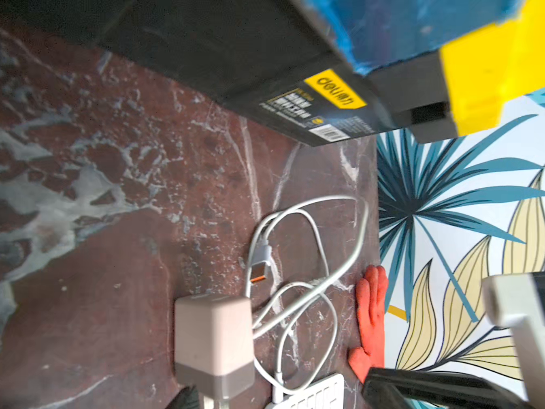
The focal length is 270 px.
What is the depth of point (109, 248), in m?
0.128
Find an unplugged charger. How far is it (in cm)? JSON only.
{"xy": [212, 341], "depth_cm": 13.2}
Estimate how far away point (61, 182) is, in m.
0.114
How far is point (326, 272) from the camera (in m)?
0.309
